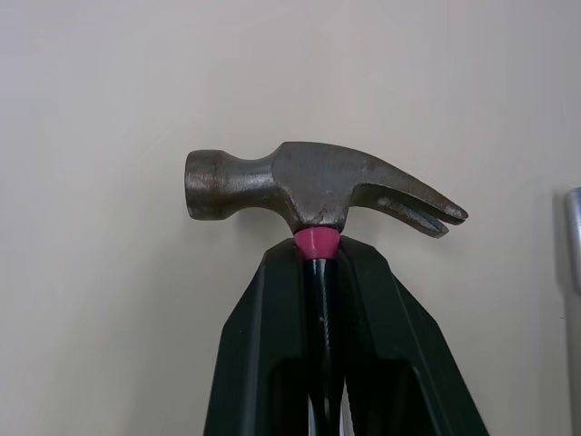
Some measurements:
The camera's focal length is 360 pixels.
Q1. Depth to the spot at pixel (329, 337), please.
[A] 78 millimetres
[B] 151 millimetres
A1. A

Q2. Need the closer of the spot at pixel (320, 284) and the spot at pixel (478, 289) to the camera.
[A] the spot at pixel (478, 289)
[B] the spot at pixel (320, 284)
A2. B

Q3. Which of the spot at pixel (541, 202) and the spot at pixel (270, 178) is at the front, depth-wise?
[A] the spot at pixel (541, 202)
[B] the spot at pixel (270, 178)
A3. B

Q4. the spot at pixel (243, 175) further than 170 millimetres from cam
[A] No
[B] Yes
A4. A

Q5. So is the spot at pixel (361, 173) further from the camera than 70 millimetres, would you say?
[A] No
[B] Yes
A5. B

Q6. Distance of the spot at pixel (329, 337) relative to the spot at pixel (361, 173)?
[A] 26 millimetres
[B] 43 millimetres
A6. B

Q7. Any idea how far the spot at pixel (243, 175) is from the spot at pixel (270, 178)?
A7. 7 millimetres.

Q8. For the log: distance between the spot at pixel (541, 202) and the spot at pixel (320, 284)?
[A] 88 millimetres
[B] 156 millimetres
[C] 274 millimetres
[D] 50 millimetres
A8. A

